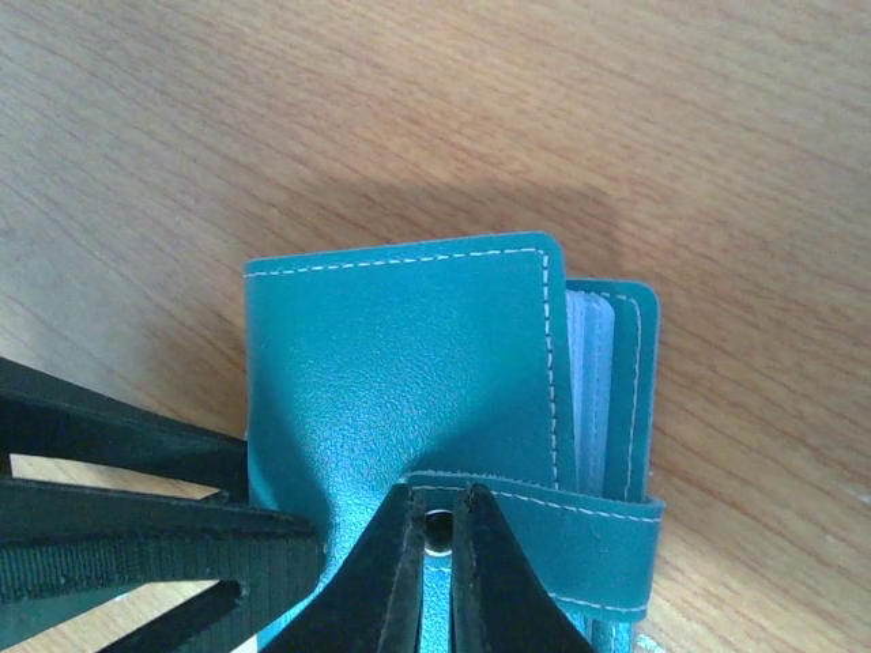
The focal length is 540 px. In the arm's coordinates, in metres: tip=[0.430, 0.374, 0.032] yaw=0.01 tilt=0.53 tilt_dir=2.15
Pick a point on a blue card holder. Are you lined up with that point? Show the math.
Blue card holder: at (442, 366)
Spot straight below the gripper: (473, 470)
Gap right in the picture ≈ -0.001 m
Gap up in the picture ≈ 0.025 m
Picture right, in the arm's axes = (cos(yaw), sin(yaw)) = (cos(0.01), sin(0.01)) = (1.000, 0.010)
Picture up, in the arm's axes = (-sin(yaw), cos(yaw)) = (-0.010, 1.000)
Move = gap right · picture right + gap up · picture up = -0.001 · (1.000, 0.010) + 0.025 · (-0.010, 1.000) = (-0.001, 0.025) m
Target = tip + move = (0.430, 0.374) + (-0.001, 0.025) = (0.429, 0.399) m
Distance to move = √((-0.001)² + 0.025²) = 0.025 m
Lined up (within 0.02 m)? 0.025 ≥ 0.02, so no
